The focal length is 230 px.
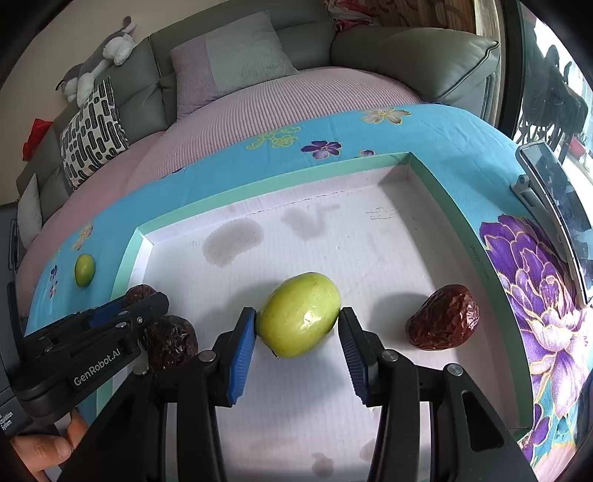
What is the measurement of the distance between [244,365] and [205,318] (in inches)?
3.19

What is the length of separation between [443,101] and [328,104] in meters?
0.243

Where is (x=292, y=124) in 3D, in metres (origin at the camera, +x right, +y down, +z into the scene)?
(-0.004, -0.197, 0.304)

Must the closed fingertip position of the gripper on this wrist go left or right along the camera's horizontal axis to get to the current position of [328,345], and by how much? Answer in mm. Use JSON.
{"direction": "right", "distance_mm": 19}

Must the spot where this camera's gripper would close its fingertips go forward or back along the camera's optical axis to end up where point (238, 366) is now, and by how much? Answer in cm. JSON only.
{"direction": "back", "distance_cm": 5.4}

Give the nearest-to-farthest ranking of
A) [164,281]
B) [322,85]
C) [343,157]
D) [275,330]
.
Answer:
[275,330], [164,281], [343,157], [322,85]

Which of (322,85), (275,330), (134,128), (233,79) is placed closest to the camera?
(275,330)

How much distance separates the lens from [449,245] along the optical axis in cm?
13.8

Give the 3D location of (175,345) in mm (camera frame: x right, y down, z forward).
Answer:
(-73, 56, 118)

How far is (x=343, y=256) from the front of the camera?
157 mm

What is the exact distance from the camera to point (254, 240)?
7.30 inches

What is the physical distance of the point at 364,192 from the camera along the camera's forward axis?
0.187m

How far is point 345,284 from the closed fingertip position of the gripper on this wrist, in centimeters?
4.0

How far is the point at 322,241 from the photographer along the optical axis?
0.552ft

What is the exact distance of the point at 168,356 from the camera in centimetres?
11.7

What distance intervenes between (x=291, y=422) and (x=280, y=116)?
16.45 inches

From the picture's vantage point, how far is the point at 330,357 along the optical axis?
121mm

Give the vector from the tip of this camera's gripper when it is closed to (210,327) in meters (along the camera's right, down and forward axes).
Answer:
(-0.061, 0.015, 0.020)

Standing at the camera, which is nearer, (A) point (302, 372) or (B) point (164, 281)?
(A) point (302, 372)

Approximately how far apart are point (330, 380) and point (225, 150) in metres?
0.326

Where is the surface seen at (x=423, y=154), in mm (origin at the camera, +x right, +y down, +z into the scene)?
(141, -110, 203)

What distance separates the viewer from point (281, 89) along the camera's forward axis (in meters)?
0.425

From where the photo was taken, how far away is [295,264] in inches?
6.39

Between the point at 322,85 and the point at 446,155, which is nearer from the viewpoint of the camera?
the point at 446,155

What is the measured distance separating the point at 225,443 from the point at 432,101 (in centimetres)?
57.1

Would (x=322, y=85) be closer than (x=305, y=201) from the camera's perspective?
No

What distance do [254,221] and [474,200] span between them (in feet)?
0.668
